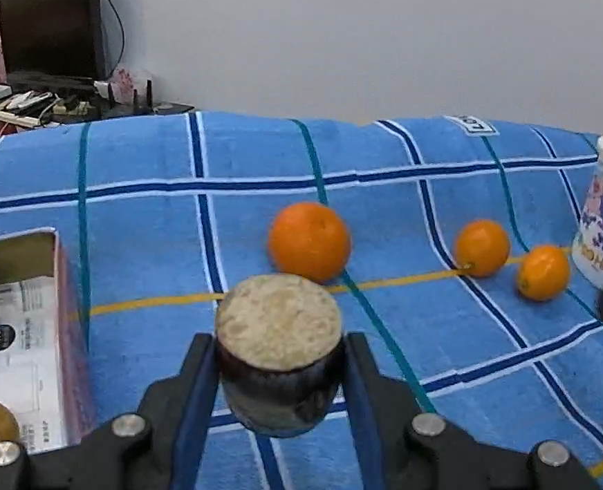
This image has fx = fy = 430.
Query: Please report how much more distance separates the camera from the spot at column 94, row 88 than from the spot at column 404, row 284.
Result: 44.6 in.
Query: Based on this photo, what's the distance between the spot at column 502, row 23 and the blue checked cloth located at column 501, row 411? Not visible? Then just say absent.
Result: 43.8 in.
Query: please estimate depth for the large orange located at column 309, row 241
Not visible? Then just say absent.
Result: 9.2 in.
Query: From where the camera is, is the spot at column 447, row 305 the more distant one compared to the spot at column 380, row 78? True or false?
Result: False.
